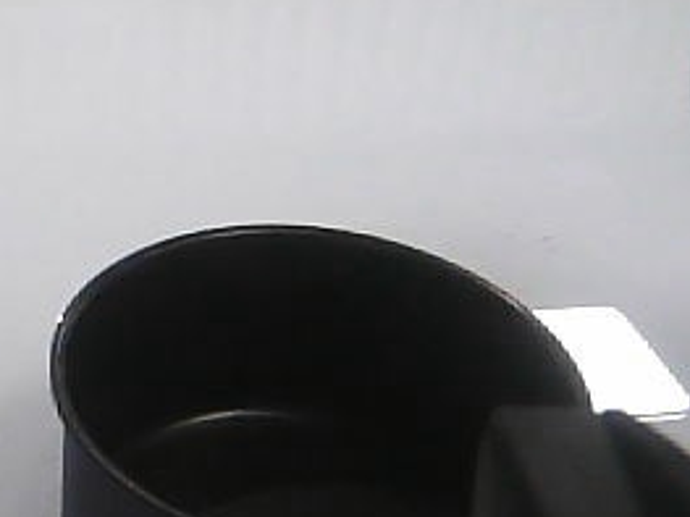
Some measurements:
Estimate depth: the pot near (297, 476). Give it in m. Tell me briefly.
Approximately 0.492 metres.
Estimate depth: the spot at (670, 363). Give it in m. Tell me briefly.
Approximately 0.592 metres.
Estimate depth: the spot at (313, 394). Give it in m. Tell me briefly.
Approximately 0.506 metres.
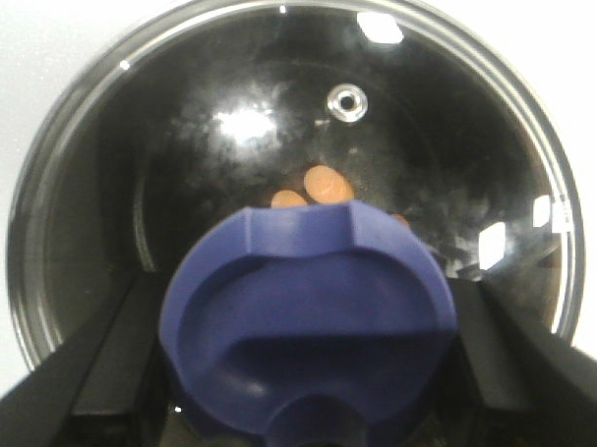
Estimate depth: the ham near (324, 187). Give it in m. Tell me briefly.
Approximately 0.232 metres.
Estimate depth: the spot at (79, 404). Give it in m. Tell me briefly.
Approximately 0.073 metres.
Estimate depth: the spot at (261, 110). Give it in m. Tell me briefly.
Approximately 0.228 metres.
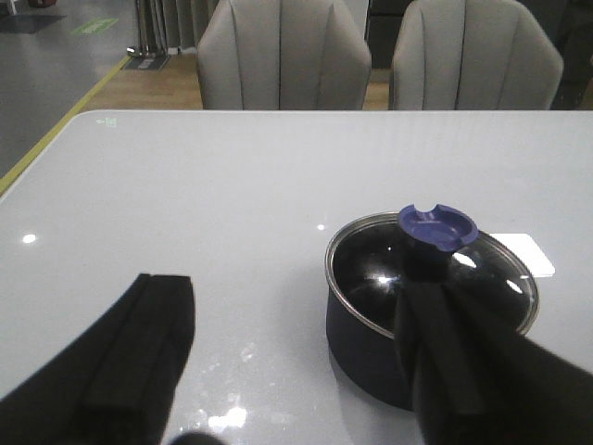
Estimate depth: the lid near (371, 270). Give it in m. Tell me briefly.
Approximately 0.378 metres.
Estimate depth: the spot at (289, 123). Give it in m. Tell me briefly.
Approximately 0.855 metres.
Estimate depth: the spot at (361, 431). Give it in m. Tell me briefly.
Approximately 0.357 metres.
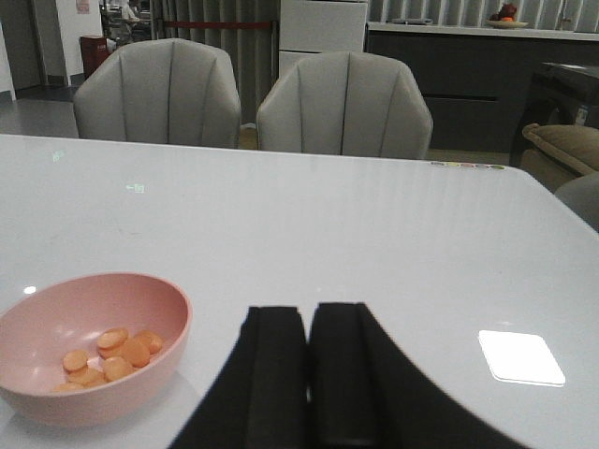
Estimate depth: the spot at (541, 173). Give it in m. Tell me briefly.
Approximately 1.499 metres.
Estimate depth: the bowl near (113, 398). Give it in m. Tell me briefly.
Approximately 0.288 metres.
Estimate depth: the ham near (113, 352). Give it in m. Tell me briefly.
Approximately 0.367 metres.
